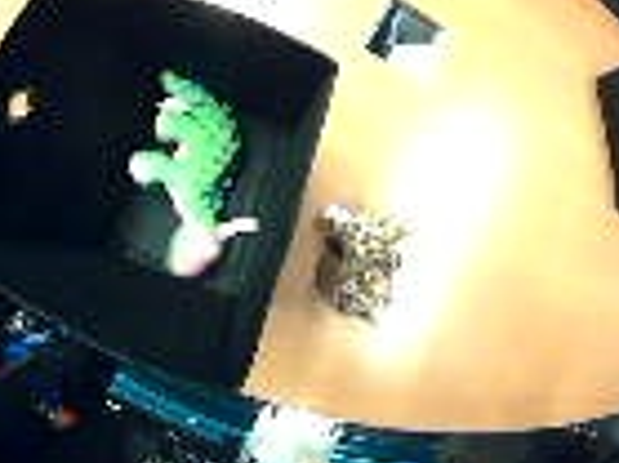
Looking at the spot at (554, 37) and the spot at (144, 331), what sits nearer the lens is the spot at (144, 331).
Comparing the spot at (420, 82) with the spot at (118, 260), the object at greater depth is the spot at (420, 82).
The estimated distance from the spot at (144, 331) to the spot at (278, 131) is 34 centimetres.
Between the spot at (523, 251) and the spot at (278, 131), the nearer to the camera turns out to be the spot at (278, 131).
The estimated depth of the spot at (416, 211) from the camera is 56 centimetres.
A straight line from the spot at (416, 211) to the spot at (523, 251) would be 26 centimetres long.
